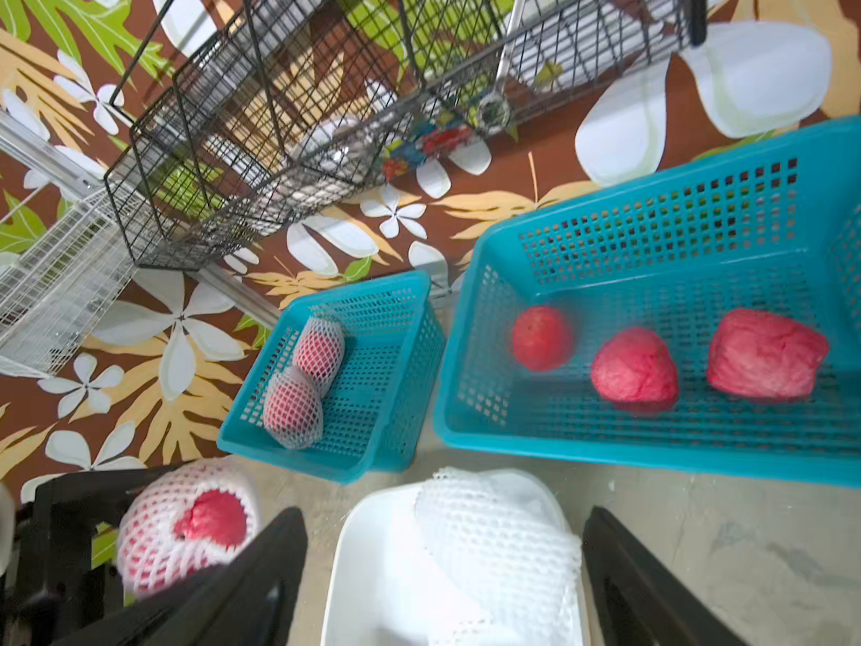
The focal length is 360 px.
<question>How much should the claw move across and up or down to aim at the white tray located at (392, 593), in inches? Use a full sentence.</question>
<answer>Lining up the fingers on the white tray means moving them 2.2 inches to the left and 13.1 inches down.</answer>
<question>Relative to the hand, does the teal basket located at (807, 227) fall on the left or right? Use a full sentence.</question>
<answer>The teal basket located at (807, 227) is positioned to the gripper's right.</answer>
<question>Would the teal basket located at (807, 227) remain out ahead of the end effector after it moves 5 inches forward? Return a boolean.</question>
<answer>true</answer>
<question>What distance along the pointing axis separates the jaws from the white tray, in inches? Use a full sentence.</question>
<answer>Looking down the gripper's axis, the fingertips are behind the white tray by 6.5 inches.</answer>
